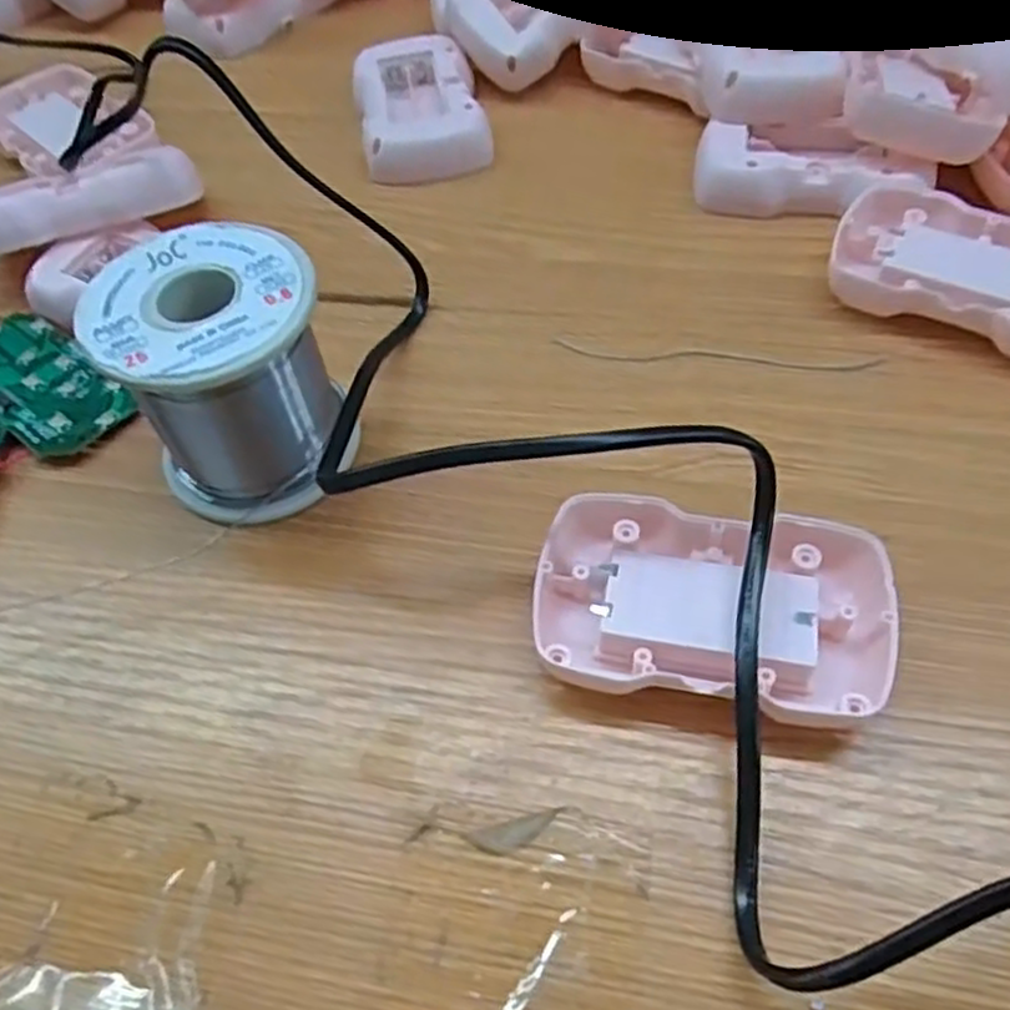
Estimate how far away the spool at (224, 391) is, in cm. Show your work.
Opposite edges: (222, 222), (224, 524)
Actual size ≈ 8.9 cm
Size in the image = √((224 − 222)² + (524 − 222)²) = 302 px
Focal length ≈ 860 px
Depth = focal length × actual size ÷ size in the image = 860 × 8.9 ÷ 302 = 25.3 cm
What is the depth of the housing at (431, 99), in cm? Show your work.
Opposite edges: (405, 37), (433, 181)
Actual size ≈ 6.4 cm
Size in the image = √((433 − 405)² + (181 − 37)²) = 147 px
Depth = focal length × actual size ÷ size in the image = 860 × 6.4 ÷ 147 = 37.4 cm
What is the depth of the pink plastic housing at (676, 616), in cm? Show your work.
Opposite edges: (533, 577), (898, 638)
Actual size ≈ 9.6 cm
Size in the image = √((898 − 533)² + (638 − 577)²) = 370 px
Depth = focal length × actual size ÷ size in the image = 860 × 9.6 ÷ 370 = 22.3 cm
